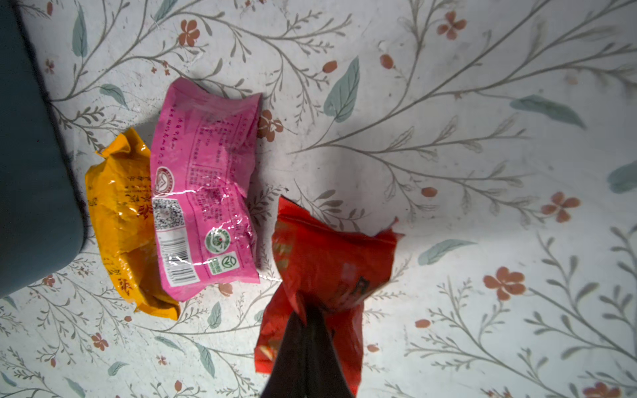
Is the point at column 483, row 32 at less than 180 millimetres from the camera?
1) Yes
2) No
1
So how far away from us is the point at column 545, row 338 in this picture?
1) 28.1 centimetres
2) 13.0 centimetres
2
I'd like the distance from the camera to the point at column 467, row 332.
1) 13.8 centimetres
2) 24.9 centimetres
1
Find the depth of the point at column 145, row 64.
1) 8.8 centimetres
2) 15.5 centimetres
2
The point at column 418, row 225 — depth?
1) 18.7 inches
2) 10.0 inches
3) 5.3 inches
3
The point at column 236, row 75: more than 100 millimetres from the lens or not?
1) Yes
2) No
1
